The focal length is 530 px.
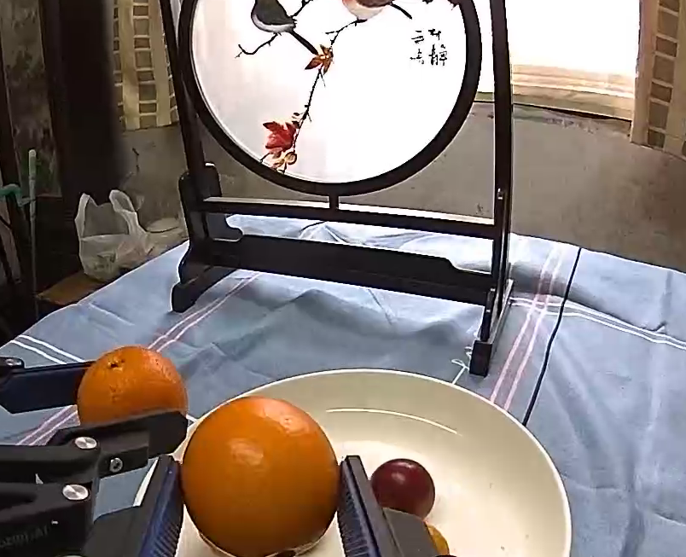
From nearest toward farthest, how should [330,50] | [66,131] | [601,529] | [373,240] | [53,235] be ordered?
1. [601,529]
2. [330,50]
3. [373,240]
4. [66,131]
5. [53,235]

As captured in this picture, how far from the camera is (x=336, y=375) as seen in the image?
389 millimetres

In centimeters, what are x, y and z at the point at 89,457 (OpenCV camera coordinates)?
(-7.4, 5.2, 13.5)

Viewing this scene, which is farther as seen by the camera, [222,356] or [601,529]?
[222,356]

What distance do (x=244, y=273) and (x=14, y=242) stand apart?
5.878 feet

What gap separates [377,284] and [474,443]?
0.759 feet

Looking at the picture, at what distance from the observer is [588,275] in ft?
1.928

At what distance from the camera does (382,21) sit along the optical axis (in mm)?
437

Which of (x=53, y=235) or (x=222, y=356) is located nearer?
(x=222, y=356)

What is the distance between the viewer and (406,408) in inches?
14.60

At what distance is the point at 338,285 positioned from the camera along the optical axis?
23.40 inches

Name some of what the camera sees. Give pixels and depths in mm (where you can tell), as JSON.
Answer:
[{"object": "black cable", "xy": [551, 356]}, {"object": "plate", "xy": [504, 439], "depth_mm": 326}]

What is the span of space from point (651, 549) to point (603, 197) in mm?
918

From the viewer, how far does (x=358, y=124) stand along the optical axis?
487 mm

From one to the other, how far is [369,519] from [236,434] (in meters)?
0.033

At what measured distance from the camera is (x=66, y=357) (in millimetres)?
477

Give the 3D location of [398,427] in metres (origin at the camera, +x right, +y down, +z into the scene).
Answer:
(0.041, 0.105, 0.364)

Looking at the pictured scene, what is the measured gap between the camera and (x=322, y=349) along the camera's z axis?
19.23 inches
